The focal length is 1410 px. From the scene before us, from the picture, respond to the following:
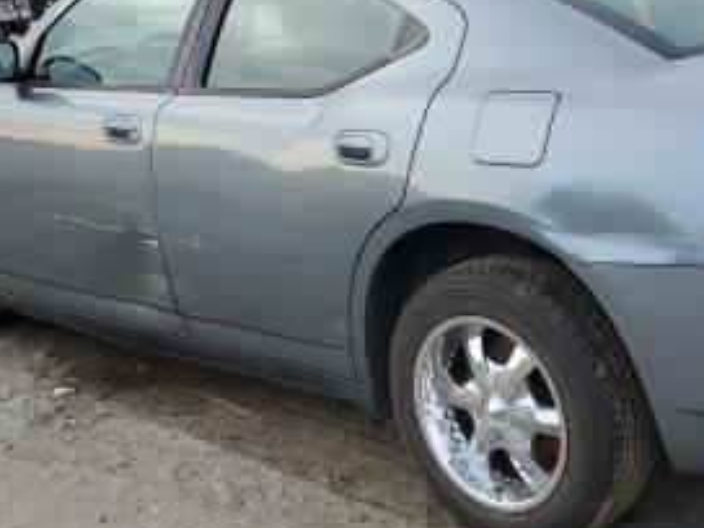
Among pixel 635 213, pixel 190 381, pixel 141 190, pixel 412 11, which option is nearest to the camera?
pixel 635 213

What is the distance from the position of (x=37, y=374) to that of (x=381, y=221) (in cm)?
227

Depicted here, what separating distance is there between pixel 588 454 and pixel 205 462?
1.55 m

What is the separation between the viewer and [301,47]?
3973 millimetres

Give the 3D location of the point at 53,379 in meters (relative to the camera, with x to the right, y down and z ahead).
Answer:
(-1.10, 0.42, 5.36)

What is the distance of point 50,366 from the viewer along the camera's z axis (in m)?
5.51

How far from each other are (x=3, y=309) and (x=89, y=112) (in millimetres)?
1211

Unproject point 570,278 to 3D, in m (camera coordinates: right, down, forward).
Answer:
(0.52, 0.03, 3.32)

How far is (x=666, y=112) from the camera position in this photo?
120 inches

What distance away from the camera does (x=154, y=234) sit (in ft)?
14.2

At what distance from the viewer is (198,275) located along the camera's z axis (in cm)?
423

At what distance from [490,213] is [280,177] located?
2.49ft

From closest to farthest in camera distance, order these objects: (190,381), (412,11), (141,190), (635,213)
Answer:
(635,213) → (412,11) → (141,190) → (190,381)

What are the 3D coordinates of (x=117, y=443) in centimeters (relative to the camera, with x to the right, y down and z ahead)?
(-75, 58, 467)

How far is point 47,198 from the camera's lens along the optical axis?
478 centimetres

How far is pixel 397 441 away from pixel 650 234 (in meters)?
1.65

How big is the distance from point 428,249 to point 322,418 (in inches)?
47.8

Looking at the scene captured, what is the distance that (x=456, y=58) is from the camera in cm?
351

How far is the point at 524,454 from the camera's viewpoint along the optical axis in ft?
11.5

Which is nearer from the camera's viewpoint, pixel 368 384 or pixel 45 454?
pixel 368 384

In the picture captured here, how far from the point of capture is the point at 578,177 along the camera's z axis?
124 inches

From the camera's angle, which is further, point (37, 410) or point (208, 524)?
point (37, 410)

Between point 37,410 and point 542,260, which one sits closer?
point 542,260
